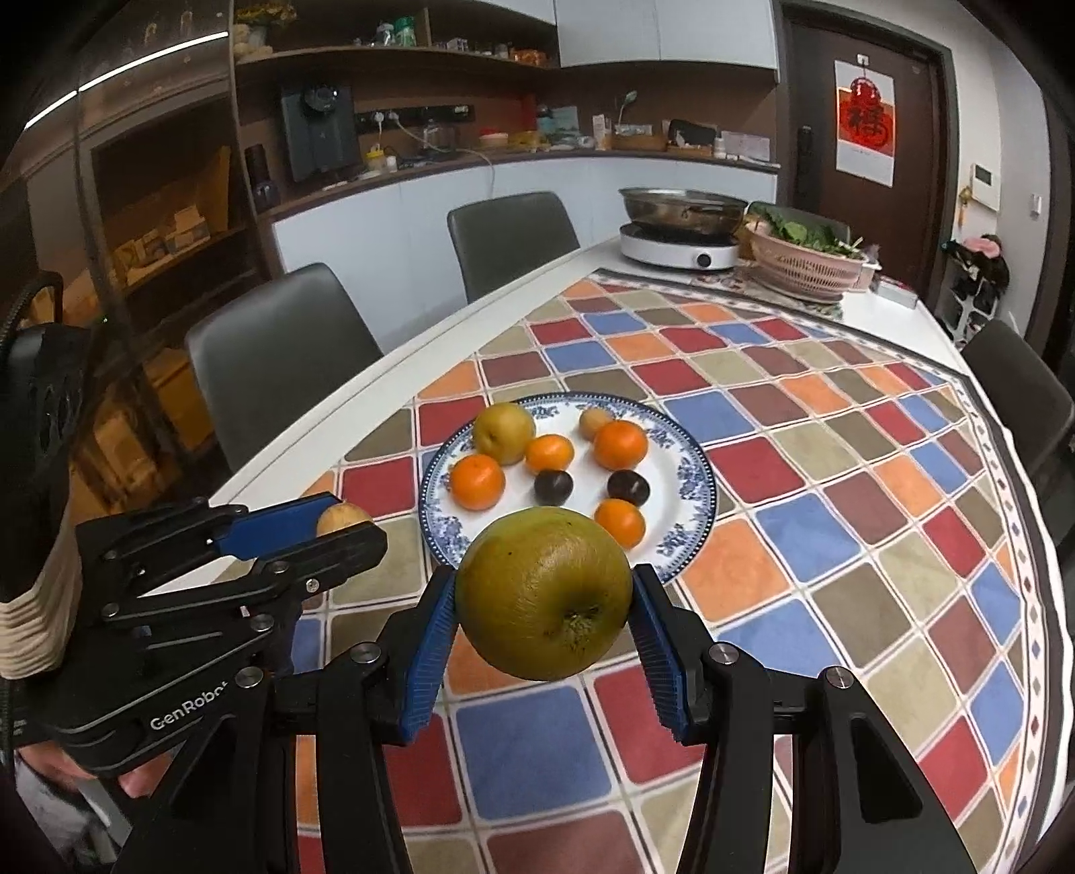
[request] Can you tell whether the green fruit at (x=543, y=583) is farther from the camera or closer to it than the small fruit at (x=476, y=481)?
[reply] Closer.
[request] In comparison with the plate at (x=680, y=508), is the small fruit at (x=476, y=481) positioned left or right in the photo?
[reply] Left.
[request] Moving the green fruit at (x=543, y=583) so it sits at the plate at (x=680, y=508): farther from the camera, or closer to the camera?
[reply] Farther.
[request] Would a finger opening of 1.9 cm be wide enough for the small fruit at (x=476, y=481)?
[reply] Nope.
